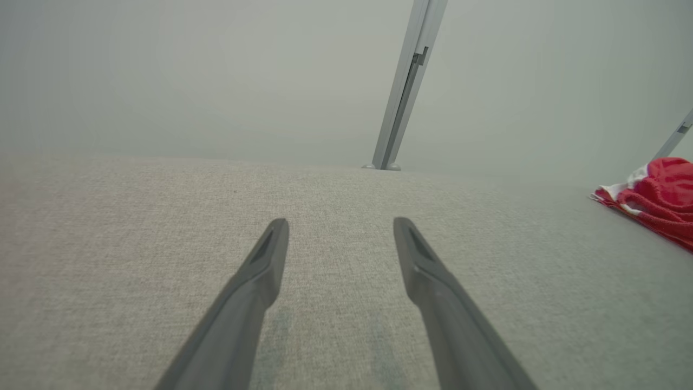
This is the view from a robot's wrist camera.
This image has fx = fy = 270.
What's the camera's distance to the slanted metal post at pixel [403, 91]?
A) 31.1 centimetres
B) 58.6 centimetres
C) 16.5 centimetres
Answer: B)
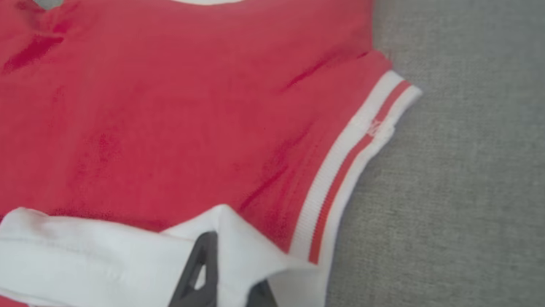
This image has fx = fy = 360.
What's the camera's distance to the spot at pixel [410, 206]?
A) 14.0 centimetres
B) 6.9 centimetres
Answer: A)
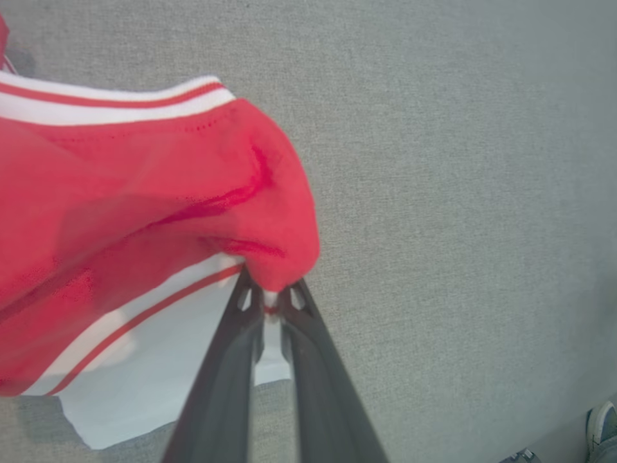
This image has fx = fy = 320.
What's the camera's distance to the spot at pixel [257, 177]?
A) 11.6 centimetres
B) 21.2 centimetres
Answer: A)
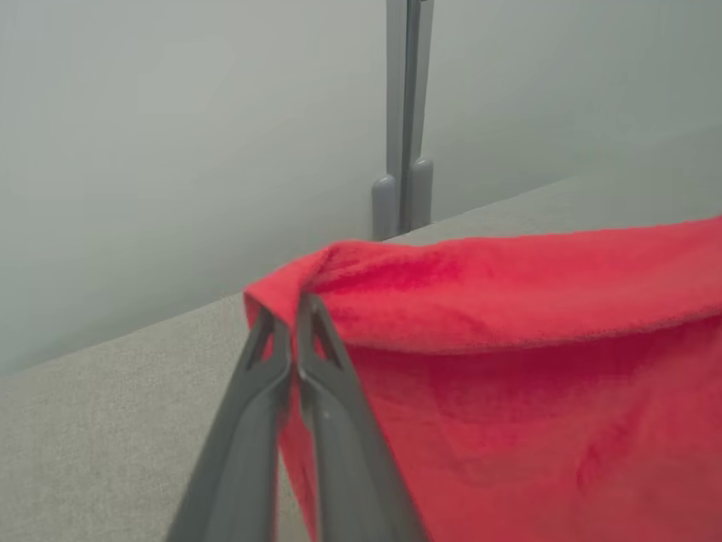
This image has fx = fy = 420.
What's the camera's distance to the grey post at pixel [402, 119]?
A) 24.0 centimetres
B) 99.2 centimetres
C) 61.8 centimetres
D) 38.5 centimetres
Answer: C)
